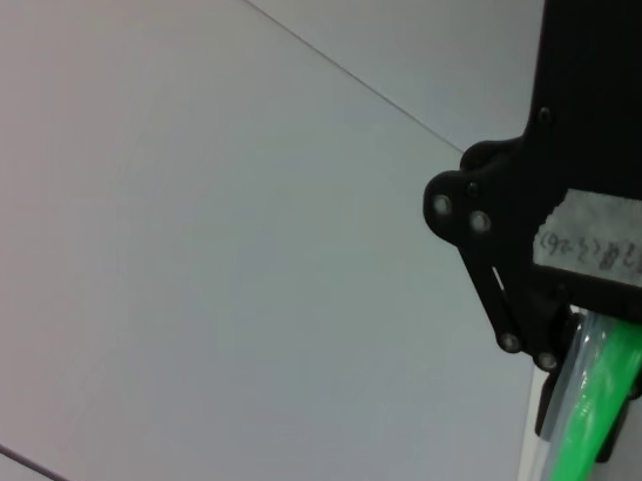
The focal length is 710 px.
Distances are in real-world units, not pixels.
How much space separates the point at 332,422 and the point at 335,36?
25.2cm

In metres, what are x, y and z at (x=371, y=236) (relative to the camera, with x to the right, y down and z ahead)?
(0.030, -0.002, 0.419)

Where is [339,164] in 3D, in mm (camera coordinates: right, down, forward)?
(11, -46, 430)

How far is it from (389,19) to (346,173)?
4.52 inches

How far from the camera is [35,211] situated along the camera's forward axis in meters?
0.314

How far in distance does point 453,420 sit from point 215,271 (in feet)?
0.517

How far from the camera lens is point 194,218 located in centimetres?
35.7

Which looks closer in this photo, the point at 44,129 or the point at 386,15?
the point at 44,129

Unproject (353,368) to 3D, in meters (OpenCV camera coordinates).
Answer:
(0.017, 0.067, 0.372)

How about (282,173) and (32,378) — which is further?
(282,173)

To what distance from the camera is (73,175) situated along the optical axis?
33.1 cm

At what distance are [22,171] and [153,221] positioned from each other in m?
0.060

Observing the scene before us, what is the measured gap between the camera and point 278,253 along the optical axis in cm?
37.6

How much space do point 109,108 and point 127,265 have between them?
0.277 ft

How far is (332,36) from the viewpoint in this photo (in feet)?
1.541

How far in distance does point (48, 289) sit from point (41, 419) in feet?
0.179

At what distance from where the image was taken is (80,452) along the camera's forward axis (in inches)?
11.07

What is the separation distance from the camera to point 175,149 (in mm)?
369

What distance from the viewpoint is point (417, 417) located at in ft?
1.253

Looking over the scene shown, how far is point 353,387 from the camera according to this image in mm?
367

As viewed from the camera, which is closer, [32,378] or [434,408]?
[32,378]
